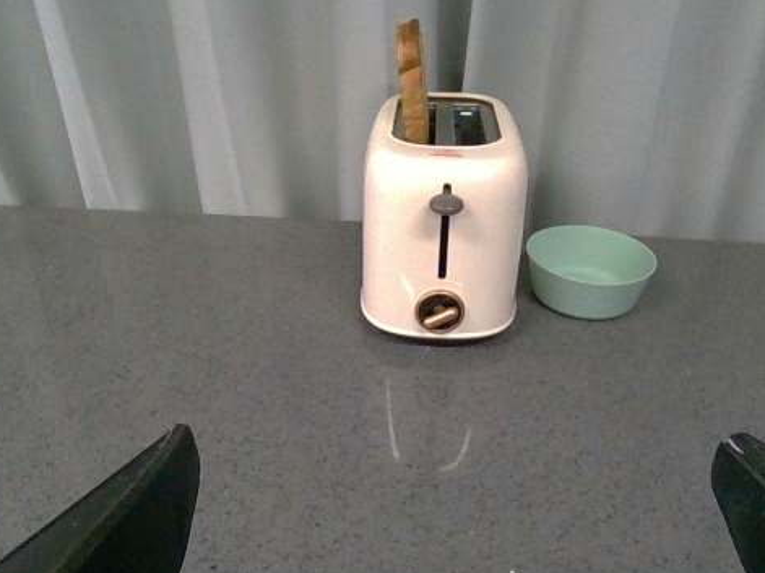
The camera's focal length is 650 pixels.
Q1. Relative to the cream toaster, is the green bowl near x=585, y=258 on the left or the right in the image?
A1. right

Q2. which direction in depth does the green bowl near x=585, y=258 travel to get to the cream toaster: farther from the camera or closer to it?
A2. closer

Q3. width of the cream toaster more than 8.8 in?
A3. No

